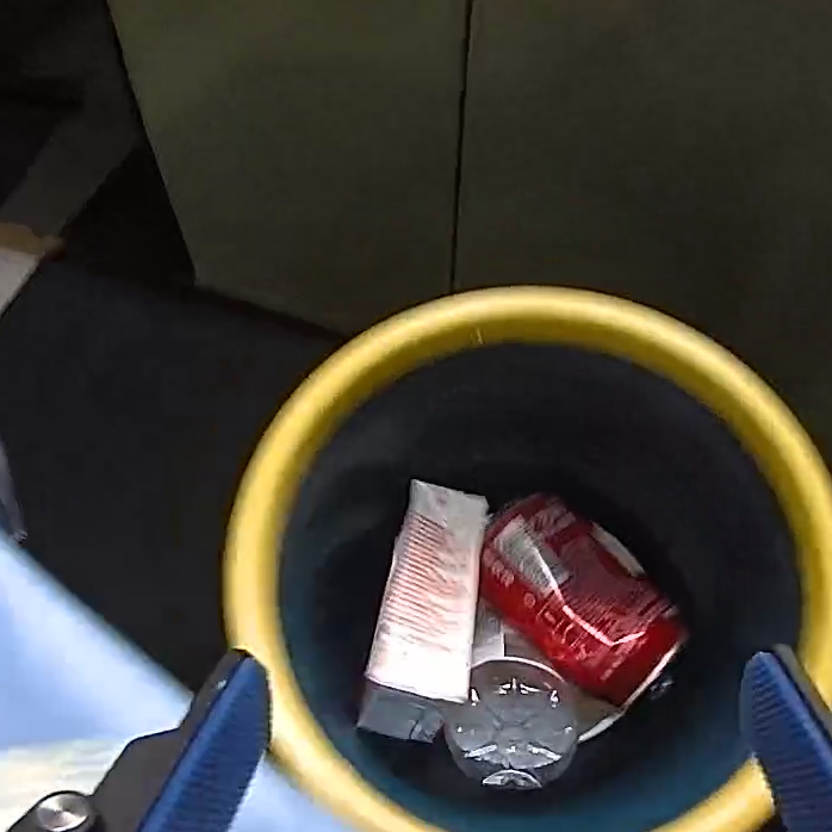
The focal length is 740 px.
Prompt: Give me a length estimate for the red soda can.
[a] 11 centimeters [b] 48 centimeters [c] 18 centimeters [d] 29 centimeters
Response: a

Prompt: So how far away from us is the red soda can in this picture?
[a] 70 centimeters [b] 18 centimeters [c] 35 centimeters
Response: c

